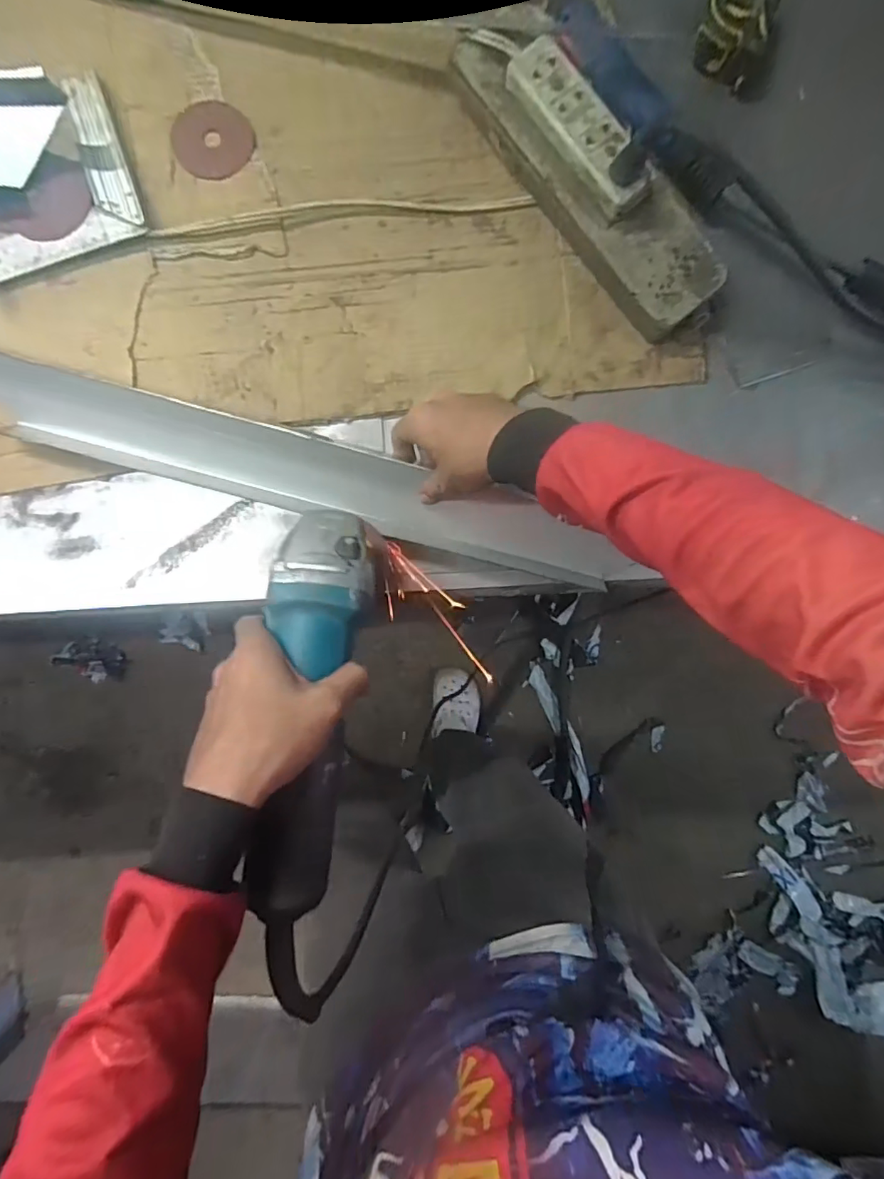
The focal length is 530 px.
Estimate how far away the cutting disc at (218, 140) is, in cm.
48.0
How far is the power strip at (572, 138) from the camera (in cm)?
43.8
